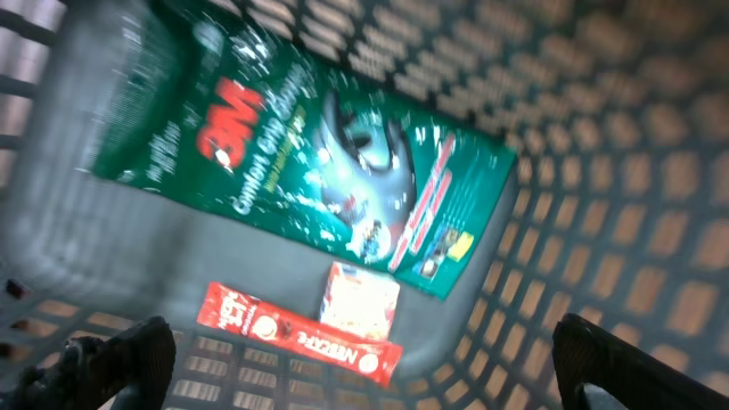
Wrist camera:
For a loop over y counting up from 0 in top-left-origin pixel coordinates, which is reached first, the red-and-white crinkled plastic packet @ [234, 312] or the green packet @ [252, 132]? the green packet
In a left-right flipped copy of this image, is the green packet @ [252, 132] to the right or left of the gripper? right
